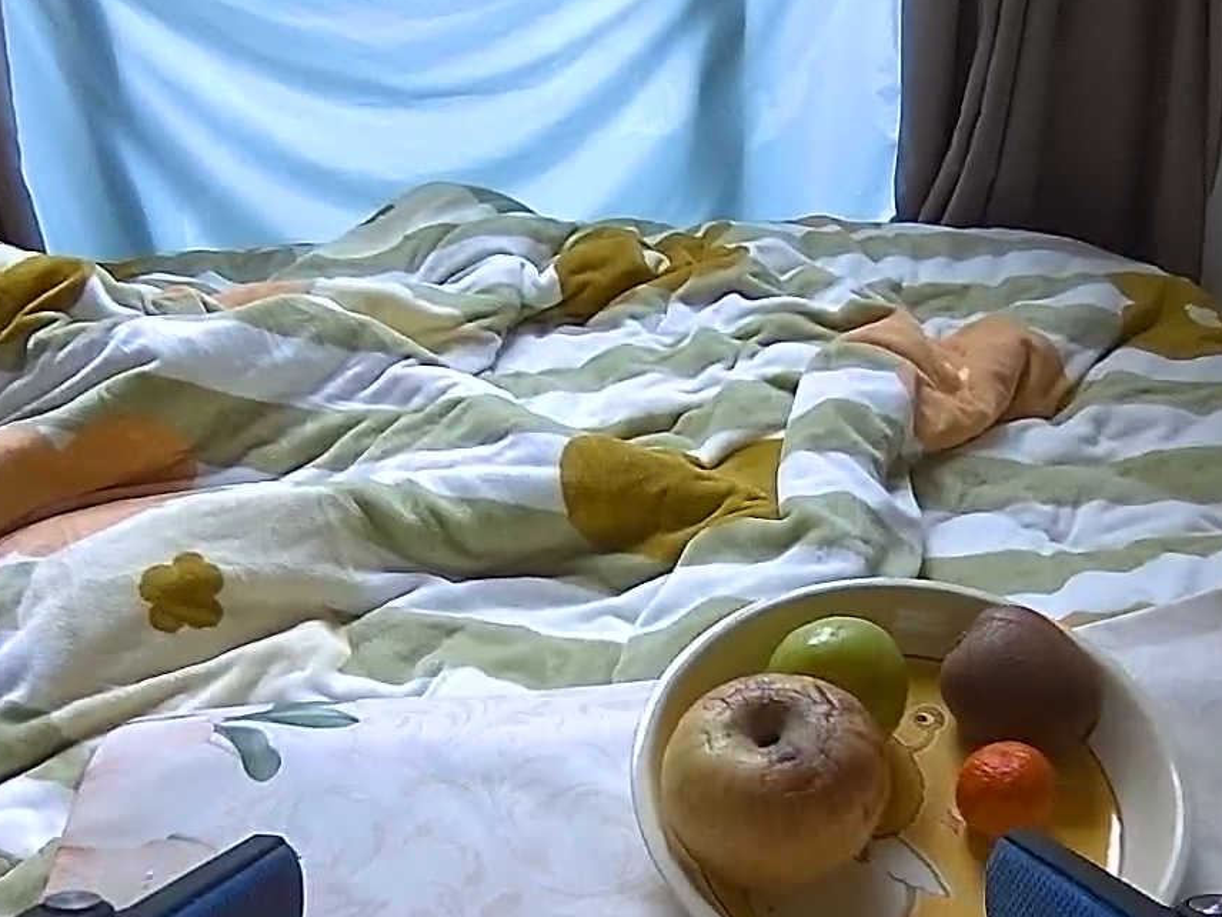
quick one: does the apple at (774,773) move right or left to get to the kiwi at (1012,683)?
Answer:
right
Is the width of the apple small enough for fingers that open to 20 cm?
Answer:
yep
